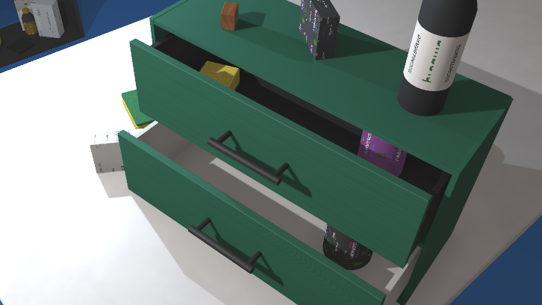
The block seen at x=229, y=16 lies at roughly 80 centimetres from the camera.
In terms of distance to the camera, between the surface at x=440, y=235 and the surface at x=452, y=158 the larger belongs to the surface at x=440, y=235.
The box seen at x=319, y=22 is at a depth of 74 centimetres.
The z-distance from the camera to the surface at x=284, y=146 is 72 centimetres.
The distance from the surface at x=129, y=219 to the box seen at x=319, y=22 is 45 centimetres.
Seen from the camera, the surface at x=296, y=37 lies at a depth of 81 centimetres.
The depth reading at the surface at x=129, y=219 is 93 centimetres.
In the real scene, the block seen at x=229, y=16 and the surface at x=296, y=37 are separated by 10 centimetres, point to point.
